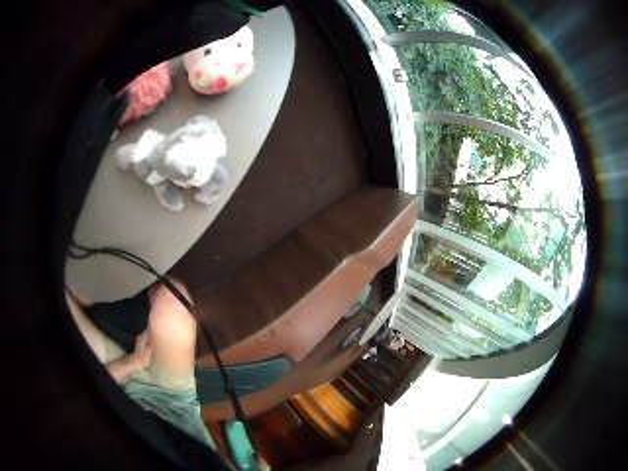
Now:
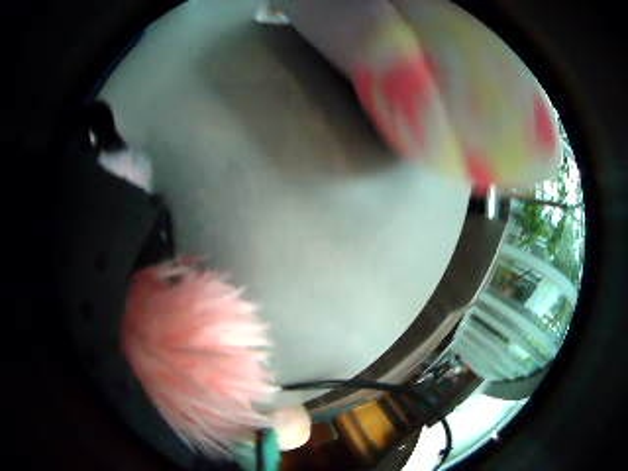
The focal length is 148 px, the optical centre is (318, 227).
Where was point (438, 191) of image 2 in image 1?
[241, 104]
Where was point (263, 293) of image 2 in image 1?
[167, 130]
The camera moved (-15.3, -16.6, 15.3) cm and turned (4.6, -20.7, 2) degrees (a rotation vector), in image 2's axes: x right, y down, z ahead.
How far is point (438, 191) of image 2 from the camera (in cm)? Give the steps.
Same point in image 1: (241, 104)
Lens distortion: too large to triangulate
Depth by eye ≈ 9.0 cm
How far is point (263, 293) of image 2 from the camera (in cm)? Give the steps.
Same point in image 1: (167, 130)
Lens distortion: too large to triangulate
Depth by eye ≈ 6.9 cm
